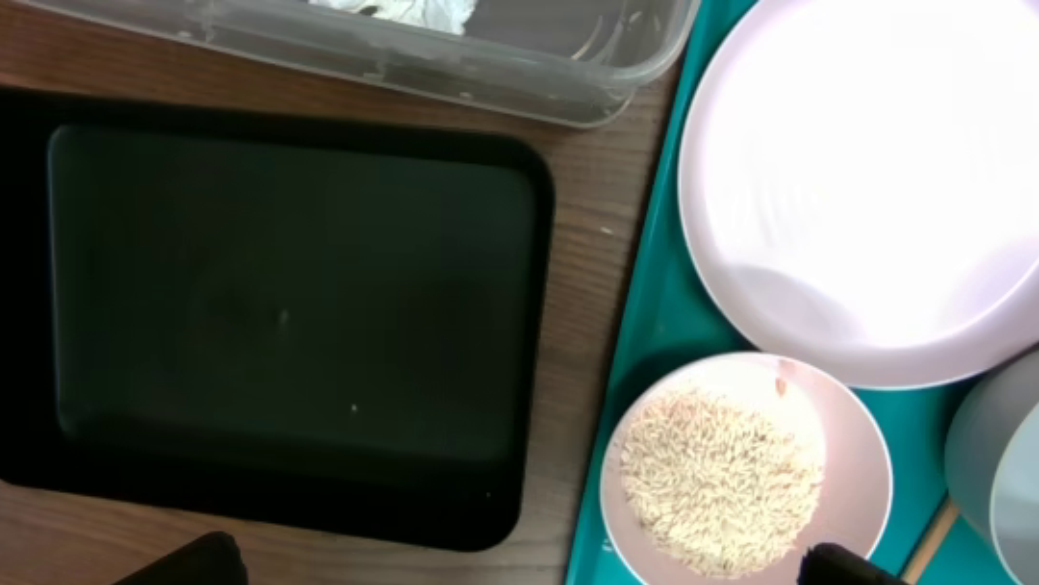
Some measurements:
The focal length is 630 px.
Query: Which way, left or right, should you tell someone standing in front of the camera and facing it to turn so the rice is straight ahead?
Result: Left.
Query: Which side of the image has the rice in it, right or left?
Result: Right.
